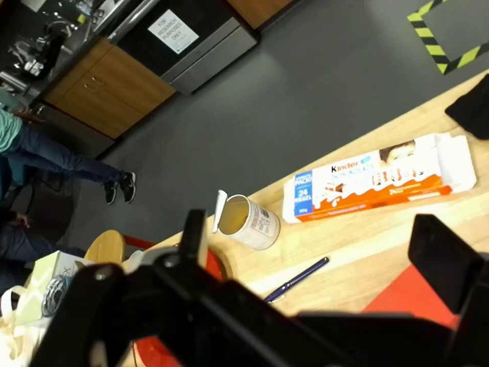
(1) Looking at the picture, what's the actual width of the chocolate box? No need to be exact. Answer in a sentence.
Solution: My estimate is 9 cm.
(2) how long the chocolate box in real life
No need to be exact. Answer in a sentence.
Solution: It's about 30 cm long.
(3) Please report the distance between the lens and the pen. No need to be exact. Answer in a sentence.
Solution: That's 63 cm.
